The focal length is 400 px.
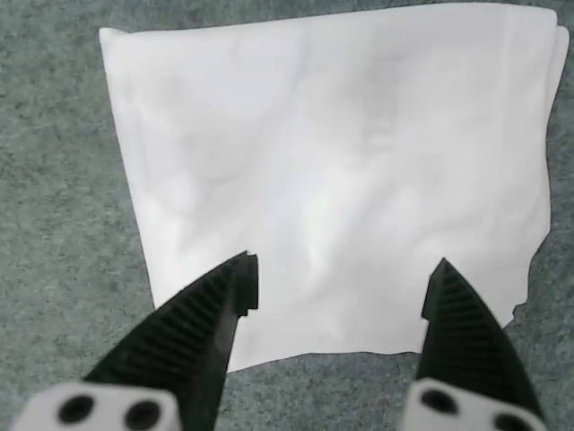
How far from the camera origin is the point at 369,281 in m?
0.20

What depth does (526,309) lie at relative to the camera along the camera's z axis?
21.4cm

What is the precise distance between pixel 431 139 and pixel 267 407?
0.17 meters

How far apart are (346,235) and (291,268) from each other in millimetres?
32

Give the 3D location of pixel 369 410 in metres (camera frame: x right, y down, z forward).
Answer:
(0.042, 0.109, 0.227)

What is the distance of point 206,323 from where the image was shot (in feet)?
0.33

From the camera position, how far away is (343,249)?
0.20 metres

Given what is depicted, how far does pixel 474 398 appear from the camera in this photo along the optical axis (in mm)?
75

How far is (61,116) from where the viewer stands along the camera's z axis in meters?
0.18

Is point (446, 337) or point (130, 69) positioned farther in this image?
point (130, 69)

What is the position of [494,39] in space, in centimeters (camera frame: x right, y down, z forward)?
(8.7, -7.7, 17.6)

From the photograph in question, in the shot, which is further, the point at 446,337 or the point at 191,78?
the point at 191,78

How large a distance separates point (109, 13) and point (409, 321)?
0.657 feet

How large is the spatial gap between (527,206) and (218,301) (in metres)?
0.16

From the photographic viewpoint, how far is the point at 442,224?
0.642ft

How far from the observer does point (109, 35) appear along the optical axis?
17.4 cm

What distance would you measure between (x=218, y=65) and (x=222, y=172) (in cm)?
4.7

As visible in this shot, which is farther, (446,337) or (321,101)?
(321,101)

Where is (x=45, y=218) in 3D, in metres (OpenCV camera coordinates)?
(-0.121, 0.001, 0.198)

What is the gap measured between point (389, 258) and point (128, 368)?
14.2cm

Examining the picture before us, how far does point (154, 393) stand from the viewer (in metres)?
0.07
